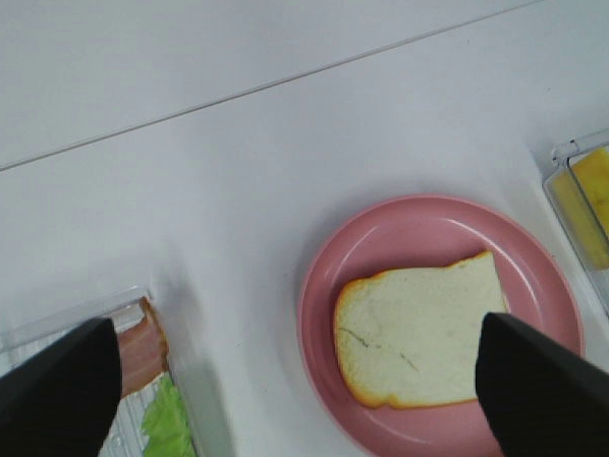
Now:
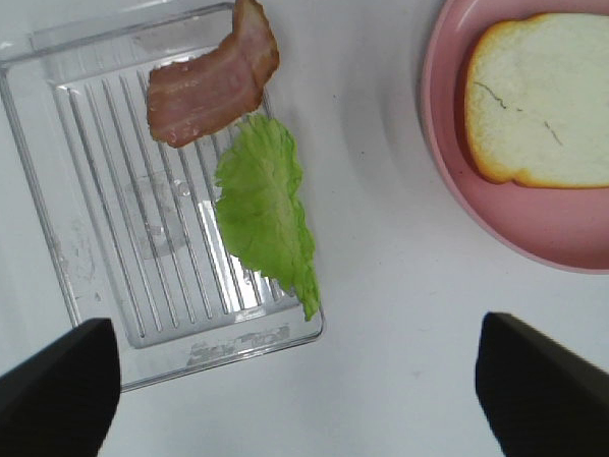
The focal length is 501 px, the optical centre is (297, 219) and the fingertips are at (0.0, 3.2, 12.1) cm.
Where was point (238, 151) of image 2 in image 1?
[159, 403]
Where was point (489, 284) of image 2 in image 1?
out of view
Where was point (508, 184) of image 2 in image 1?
[383, 408]
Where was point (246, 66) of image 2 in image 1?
[153, 346]
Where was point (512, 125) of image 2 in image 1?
[375, 359]
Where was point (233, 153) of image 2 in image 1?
[156, 405]
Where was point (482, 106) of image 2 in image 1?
[348, 346]
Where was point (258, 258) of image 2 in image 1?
out of view
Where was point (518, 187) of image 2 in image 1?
[392, 410]
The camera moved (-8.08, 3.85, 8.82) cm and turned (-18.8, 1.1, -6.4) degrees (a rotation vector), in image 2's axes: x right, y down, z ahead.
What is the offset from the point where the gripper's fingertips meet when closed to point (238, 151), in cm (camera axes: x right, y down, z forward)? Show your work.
In image 1: (159, 403)
Lens distortion: small
Corrected for the turn = (159, 403) rotated by (18.8, -1.1, 6.4) degrees = (147, 216)
Shift in x = 147 - 238 = -91 px
Pixels from centre = 147 - 297 = -150 px
Depth = (focal length * move right - pixels from centre * move ahead) / shift = (501 * (-8.08) - (-150) * 8.82) / (-91) = (-4048.08 - (-1323)) / (-91) = -2725.08 / (-91) = 29.9 cm
Right of the camera = (x - centre x) * depth / focal length = (238 - 297) * 29.9 / 501 = -3.5 cm
Down from the camera = (y - centre y) * depth / focal length = (151 - 219) * 29.9 / 501 = -4.1 cm
From the fingertips = (right, down, depth) - fingertips = (-3.5, -4.1, 29.9) - (0.0, 3.2, 12.1) = (-3.5, -7.3, 17.8) cm
Is that point where the fingertips would close? no
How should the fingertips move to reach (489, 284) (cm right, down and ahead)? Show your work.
In image 1: out of view, so can't triangulate
Depth by eye ≈ 32.9 cm
Right of the camera = (x - centre x) * depth / focal length = (489 - 297) * 32.9 / 501 = 12.6 cm
Down from the camera = (y - centre y) * depth / focal length = (284 - 219) * 32.9 / 501 = 4.3 cm
From the fingertips = (right, down, depth) - fingertips = (12.6, 4.3, 32.9) - (0.0, 3.2, 12.1) = (12.6, 1.1, 20.8) cm
Is that point where the fingertips would close? no
